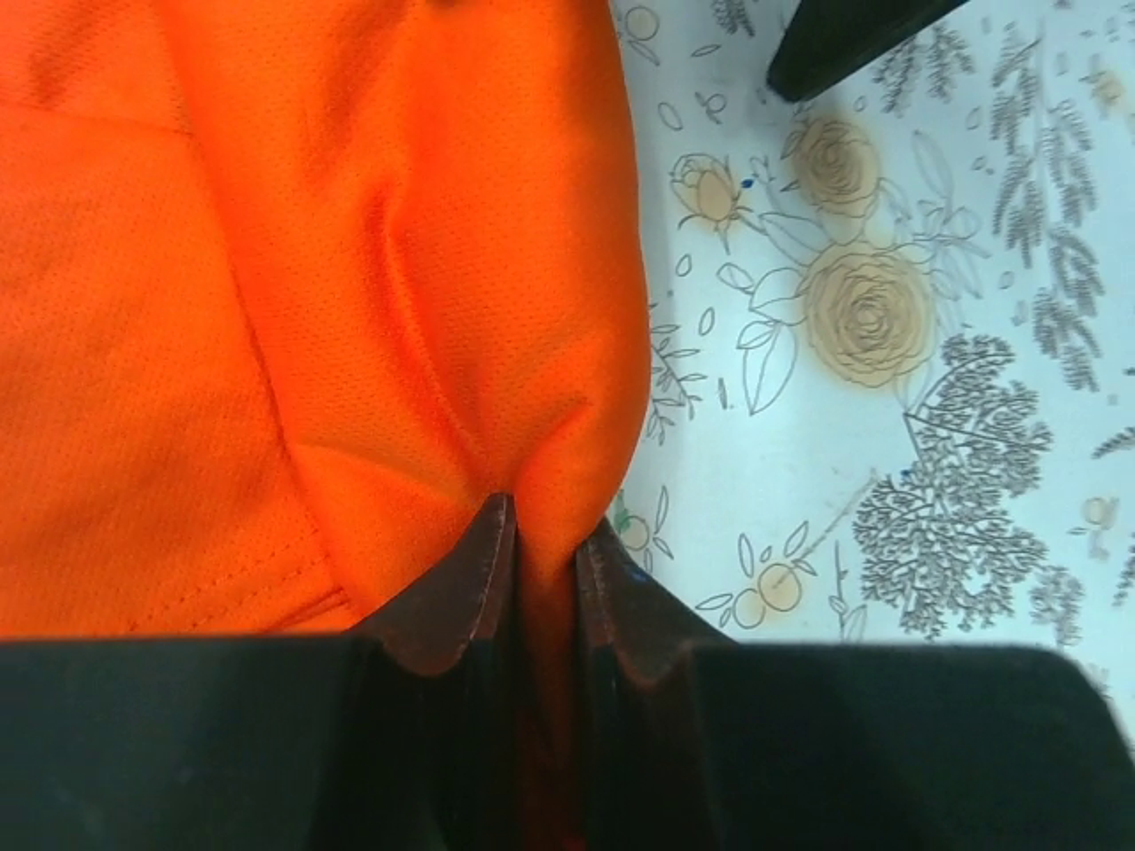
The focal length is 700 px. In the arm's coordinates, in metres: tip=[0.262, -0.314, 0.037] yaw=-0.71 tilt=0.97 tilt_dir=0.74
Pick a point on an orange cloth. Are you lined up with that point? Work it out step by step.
Orange cloth: at (325, 293)
Where the gripper would land if it went straight down: (533, 512)
Offset right in the image ≈ -0.045 m
Offset up in the image ≈ 0.043 m
Image right, in the arm's axes = (cos(yaw), sin(yaw)) = (cos(-0.71), sin(-0.71)) = (0.758, -0.652)
Image up, in the arm's axes = (-sin(yaw), cos(yaw)) = (0.652, 0.758)
Move = offset right * image right + offset up * image up = -0.045 * (0.758, -0.652) + 0.043 * (0.652, 0.758) = (-0.006, 0.062) m
Target = tip + move = (0.262, -0.314) + (-0.006, 0.062) = (0.256, -0.252) m
Length of the move = sqrt((-0.006)^2 + 0.062^2) = 0.062 m
Lined up (within 0.02 m)? 0.062 >= 0.02, so no
